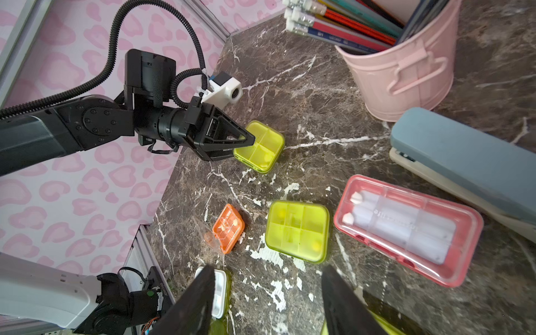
Ignoring left-right and up-down, how far ahead of the fingers along the approach axis is the yellow-green pillbox, in cm? Digits only. 22.7
